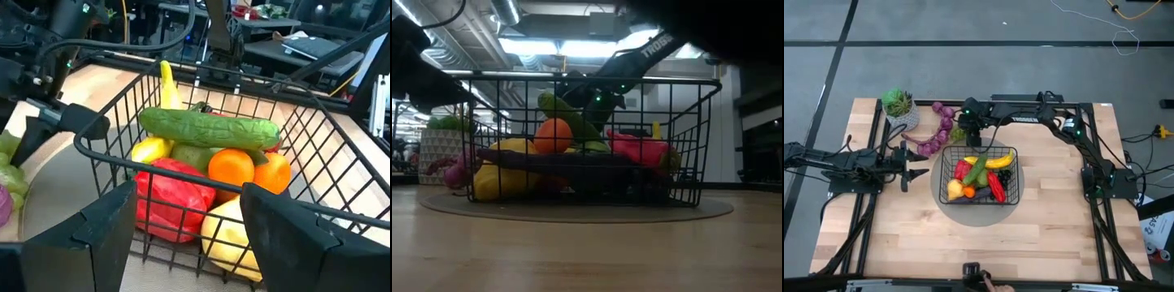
<question>am I lined up on the cucumber seen at [209, 128] to within 2 cm
True or false?</question>
<answer>False.</answer>
<question>How far must I translate sideways so my jaws align with the red pepper seen at [171, 192]? Answer in cm.</question>
<answer>left 0.7</answer>
<question>Please tell me the depth of the red pepper seen at [171, 192] as seen from the camera. Answer in cm. Just the number.</question>
<answer>23.4</answer>
<question>i need the depth for the cucumber seen at [209, 128]
Answer in cm. Just the number.</question>
<answer>25.8</answer>
